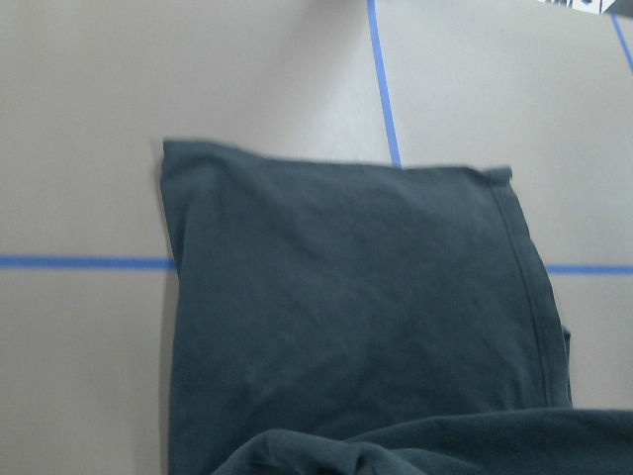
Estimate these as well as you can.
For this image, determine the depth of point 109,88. ~41.2 centimetres
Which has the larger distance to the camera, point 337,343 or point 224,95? Point 224,95
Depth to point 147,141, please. ~40.3 centimetres
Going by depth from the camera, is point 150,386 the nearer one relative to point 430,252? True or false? True
